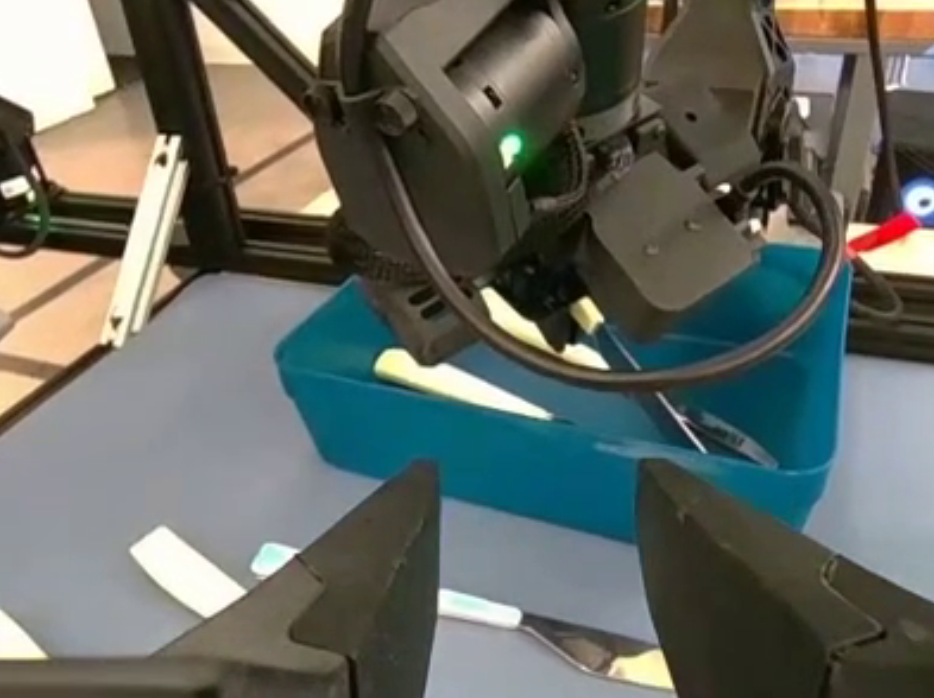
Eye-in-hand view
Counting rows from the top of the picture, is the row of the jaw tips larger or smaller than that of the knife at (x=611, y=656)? Smaller
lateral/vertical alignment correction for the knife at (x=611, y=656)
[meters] Right: 0.039 meters; down: 0.155 meters
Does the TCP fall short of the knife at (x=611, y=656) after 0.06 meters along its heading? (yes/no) Yes
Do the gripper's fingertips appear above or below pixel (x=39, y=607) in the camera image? Above
